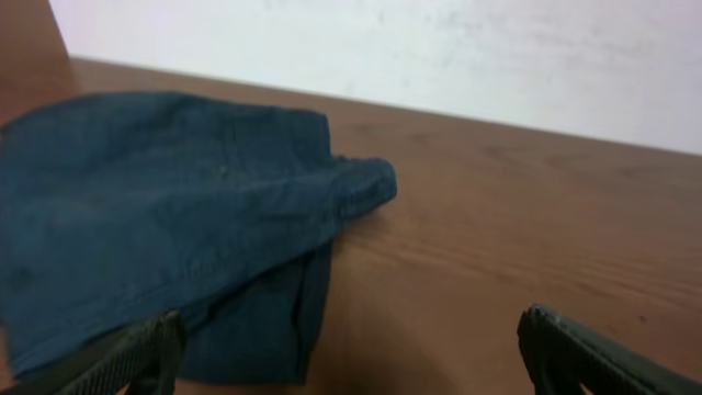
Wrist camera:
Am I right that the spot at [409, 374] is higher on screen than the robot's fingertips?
no
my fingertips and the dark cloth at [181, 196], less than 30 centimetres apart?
yes
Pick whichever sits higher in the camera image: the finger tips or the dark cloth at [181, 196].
the dark cloth at [181, 196]
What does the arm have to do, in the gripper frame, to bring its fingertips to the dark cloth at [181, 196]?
10.3 centimetres left, 2.1 centimetres down, 12.1 centimetres forward
